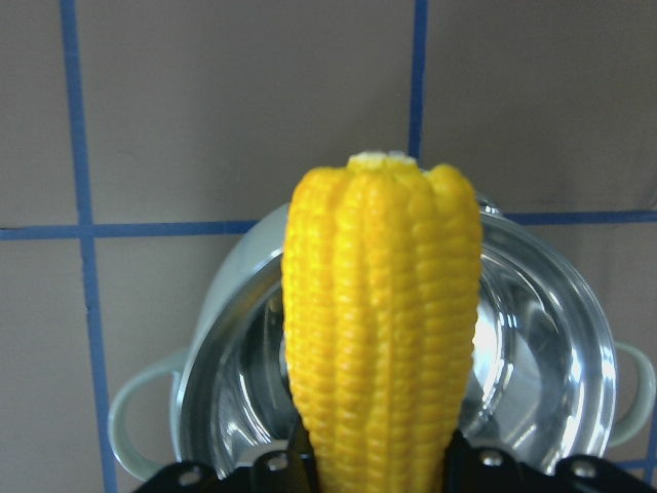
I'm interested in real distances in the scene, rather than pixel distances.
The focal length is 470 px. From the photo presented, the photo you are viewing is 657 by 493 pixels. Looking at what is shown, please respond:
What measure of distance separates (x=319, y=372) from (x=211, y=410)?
0.503 feet

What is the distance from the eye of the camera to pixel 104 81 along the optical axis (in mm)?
329

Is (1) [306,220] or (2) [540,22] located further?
(2) [540,22]

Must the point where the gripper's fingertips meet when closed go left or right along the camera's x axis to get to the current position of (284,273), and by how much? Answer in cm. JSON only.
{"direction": "left", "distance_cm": 2.5}

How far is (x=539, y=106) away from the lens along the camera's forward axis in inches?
14.62

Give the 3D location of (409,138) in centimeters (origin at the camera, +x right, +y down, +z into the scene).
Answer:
(5.8, -8.2, 36.3)

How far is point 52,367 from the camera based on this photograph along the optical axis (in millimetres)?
362

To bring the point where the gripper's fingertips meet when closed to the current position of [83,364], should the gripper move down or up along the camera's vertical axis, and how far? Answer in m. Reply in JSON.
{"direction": "down", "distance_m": 0.033}

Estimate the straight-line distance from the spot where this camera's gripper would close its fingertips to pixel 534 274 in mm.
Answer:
149

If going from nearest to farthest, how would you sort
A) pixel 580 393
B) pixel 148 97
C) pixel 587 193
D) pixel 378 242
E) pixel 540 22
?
pixel 378 242, pixel 580 393, pixel 148 97, pixel 540 22, pixel 587 193

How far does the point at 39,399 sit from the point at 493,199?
0.388 meters

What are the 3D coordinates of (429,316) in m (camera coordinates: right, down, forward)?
(0.023, 0.017, 0.113)

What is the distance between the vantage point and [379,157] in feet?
0.398

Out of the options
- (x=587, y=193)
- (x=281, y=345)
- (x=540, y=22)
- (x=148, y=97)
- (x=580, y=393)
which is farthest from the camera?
(x=587, y=193)

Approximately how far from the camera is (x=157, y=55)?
33.1cm

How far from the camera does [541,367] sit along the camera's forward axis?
30.5 cm

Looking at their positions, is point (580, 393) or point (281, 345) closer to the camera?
point (281, 345)

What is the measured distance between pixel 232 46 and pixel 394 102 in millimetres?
124

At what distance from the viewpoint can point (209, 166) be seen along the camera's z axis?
0.349 metres

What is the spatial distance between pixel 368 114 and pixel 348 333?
0.272 m

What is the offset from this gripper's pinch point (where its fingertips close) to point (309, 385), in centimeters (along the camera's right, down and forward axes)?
(-1.8, -2.3, -4.0)

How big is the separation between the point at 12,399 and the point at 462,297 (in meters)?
0.386

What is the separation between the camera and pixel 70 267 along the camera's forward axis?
35.0 centimetres

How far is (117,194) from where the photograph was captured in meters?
0.345

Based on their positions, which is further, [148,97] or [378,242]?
[148,97]

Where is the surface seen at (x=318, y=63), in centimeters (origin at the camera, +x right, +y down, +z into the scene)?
(-1.0, -13.3, 34.5)

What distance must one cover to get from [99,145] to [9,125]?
0.060m
